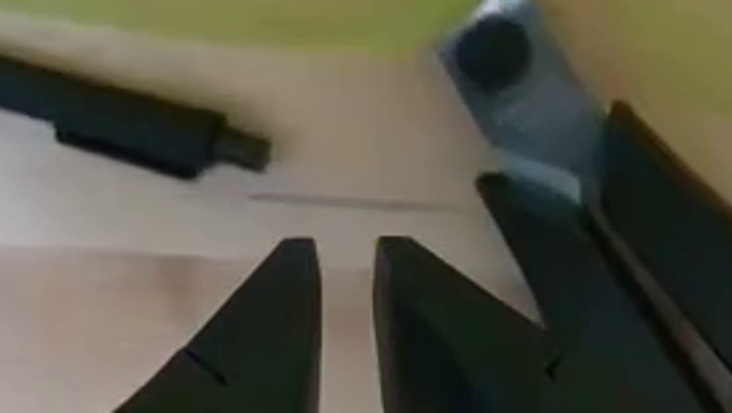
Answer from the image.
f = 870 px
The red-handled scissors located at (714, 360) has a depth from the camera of 5 in.
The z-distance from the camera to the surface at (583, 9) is 5 in.
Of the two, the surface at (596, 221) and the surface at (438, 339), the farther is the surface at (596, 221).
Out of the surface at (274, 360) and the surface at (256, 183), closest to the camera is the surface at (274, 360).
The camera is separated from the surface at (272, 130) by 6 in.
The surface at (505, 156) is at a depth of 6 in.
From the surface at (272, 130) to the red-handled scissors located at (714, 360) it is 3 in.
